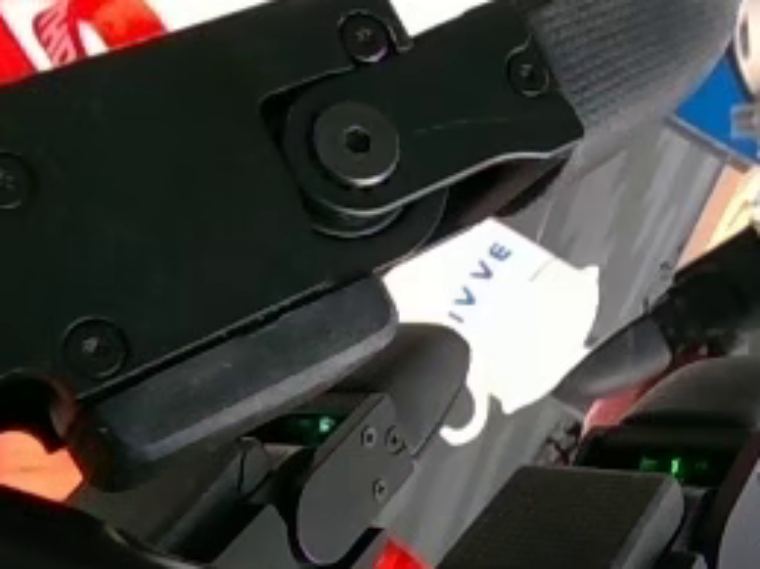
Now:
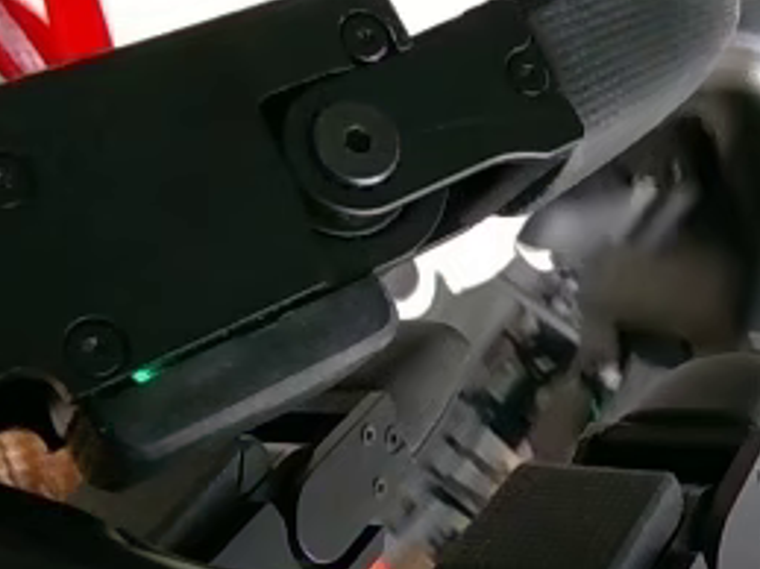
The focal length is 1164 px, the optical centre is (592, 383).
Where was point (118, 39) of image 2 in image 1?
hidden
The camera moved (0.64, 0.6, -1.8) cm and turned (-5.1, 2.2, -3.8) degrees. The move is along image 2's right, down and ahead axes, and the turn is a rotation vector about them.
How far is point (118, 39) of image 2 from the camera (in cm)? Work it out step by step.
In image 1: hidden, so can't triangulate
Estimated depth ≈ 38.8 cm
